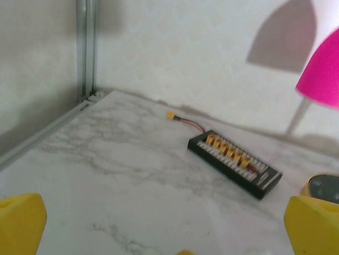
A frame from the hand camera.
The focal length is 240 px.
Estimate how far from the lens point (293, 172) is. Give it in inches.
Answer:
Approx. 16.3 inches
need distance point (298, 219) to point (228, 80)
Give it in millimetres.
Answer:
Approx. 415 millimetres
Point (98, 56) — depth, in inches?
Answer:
Approx. 20.8 inches
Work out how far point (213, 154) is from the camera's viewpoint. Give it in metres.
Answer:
Approx. 0.381 metres
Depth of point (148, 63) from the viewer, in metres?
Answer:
Approx. 0.507 metres
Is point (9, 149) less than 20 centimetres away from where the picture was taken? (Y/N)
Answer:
N
